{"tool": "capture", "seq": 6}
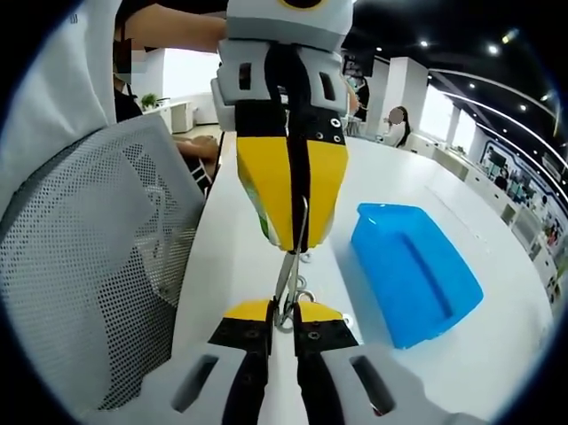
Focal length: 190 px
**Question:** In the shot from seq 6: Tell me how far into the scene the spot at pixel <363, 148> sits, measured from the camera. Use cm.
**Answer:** 66.6

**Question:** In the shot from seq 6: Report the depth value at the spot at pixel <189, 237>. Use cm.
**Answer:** 24.4

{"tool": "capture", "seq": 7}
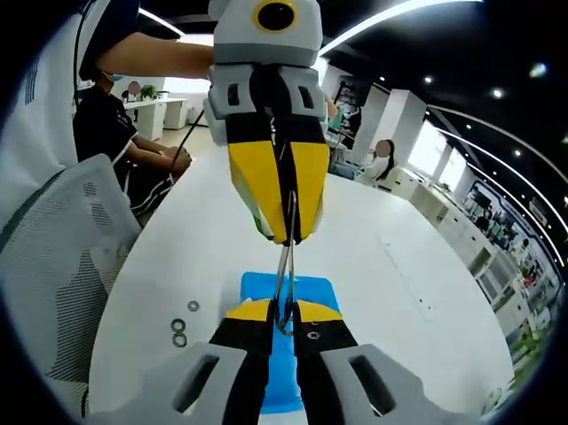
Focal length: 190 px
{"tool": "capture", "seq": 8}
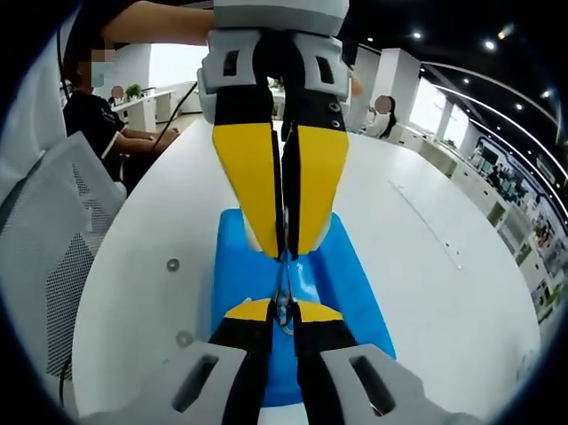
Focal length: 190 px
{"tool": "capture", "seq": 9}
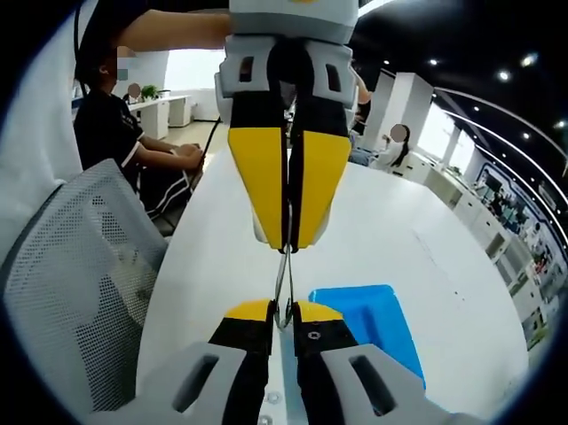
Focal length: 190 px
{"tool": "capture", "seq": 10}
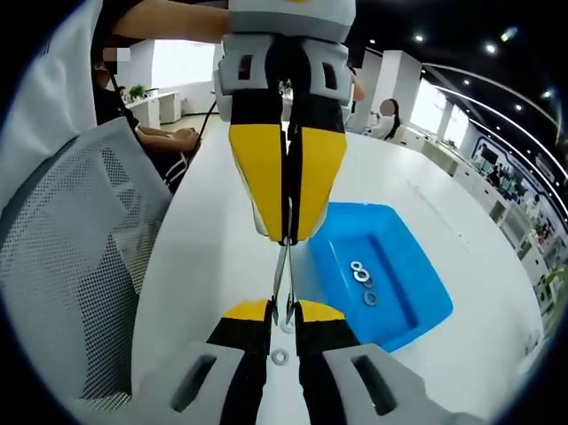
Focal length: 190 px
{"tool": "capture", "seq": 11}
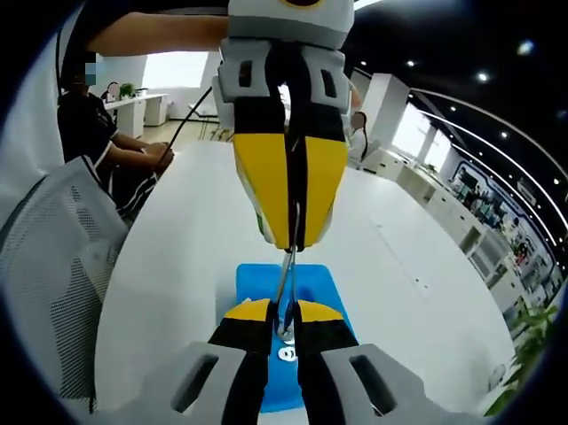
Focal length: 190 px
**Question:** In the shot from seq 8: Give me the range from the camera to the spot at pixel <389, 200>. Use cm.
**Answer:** 35.5

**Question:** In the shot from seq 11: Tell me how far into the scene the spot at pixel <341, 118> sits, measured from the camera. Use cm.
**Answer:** 8.1

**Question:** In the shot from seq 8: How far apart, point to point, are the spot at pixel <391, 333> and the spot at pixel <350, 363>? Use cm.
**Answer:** 15.2

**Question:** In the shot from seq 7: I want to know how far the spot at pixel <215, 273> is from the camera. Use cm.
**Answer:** 26.3

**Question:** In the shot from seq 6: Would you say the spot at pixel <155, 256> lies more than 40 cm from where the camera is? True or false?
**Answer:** False.

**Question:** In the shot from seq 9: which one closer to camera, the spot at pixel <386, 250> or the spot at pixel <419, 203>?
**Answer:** spot at pixel <386, 250>

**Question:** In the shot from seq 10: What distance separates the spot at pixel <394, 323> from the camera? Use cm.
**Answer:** 15.5

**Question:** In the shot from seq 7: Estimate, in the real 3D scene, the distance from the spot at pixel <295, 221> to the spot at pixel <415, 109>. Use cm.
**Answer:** 487.6

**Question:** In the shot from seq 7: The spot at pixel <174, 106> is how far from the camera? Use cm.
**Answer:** 300.3

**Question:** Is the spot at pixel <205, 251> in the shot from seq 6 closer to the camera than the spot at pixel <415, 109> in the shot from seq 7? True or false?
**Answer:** True.

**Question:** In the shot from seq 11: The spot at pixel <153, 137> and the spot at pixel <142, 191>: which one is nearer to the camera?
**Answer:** spot at pixel <142, 191>

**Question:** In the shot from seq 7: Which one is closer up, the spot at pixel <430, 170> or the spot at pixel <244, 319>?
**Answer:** spot at pixel <244, 319>

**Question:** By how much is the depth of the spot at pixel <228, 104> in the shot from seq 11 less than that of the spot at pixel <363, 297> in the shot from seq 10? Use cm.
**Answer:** 10.6

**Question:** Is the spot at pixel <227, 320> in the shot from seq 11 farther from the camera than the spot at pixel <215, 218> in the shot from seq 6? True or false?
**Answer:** False.

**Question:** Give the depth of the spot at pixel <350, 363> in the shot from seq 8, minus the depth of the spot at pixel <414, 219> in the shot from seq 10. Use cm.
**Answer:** -26.8

